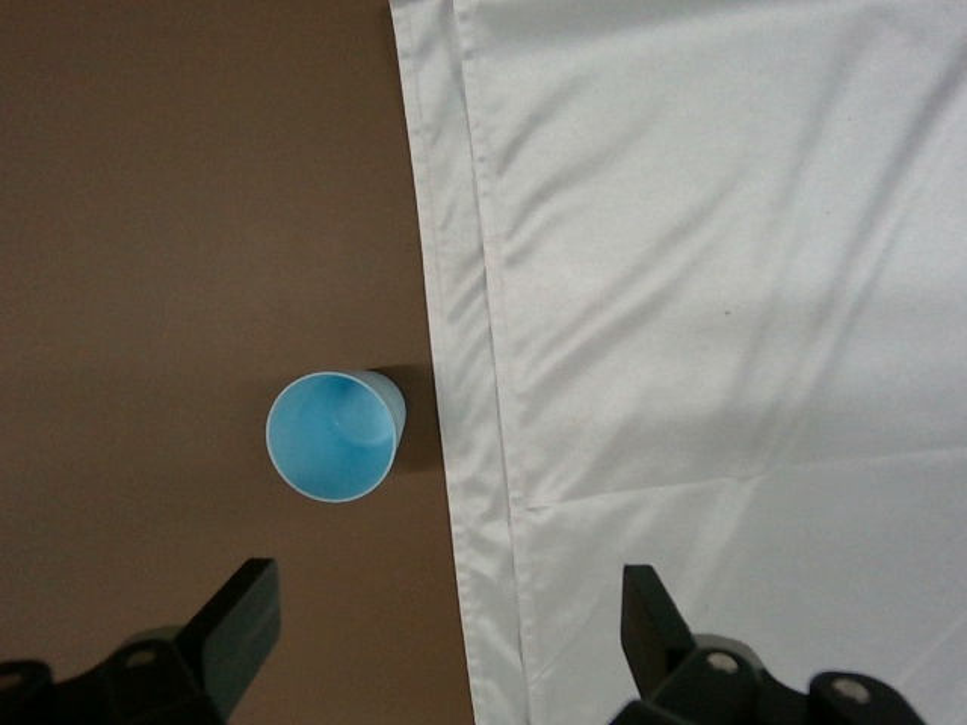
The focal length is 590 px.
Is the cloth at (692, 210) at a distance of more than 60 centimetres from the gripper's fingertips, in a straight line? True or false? False
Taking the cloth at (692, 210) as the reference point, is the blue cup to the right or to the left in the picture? Left
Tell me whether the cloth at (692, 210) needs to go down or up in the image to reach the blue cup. Down
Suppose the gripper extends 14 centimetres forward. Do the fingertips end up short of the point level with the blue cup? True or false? True
